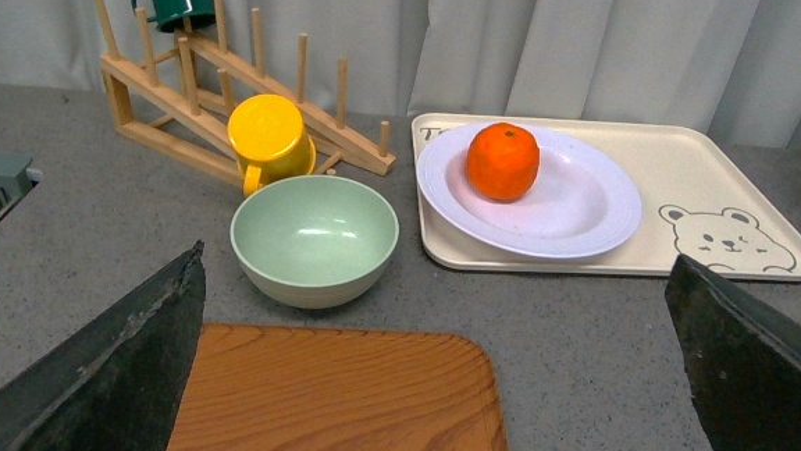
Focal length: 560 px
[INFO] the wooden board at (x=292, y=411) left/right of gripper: left
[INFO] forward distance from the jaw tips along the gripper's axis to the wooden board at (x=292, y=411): 16.4 centimetres
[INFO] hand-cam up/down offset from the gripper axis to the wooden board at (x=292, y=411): 26.2 centimetres down
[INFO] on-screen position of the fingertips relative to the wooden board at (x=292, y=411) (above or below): above
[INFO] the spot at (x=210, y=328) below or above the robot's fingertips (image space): below
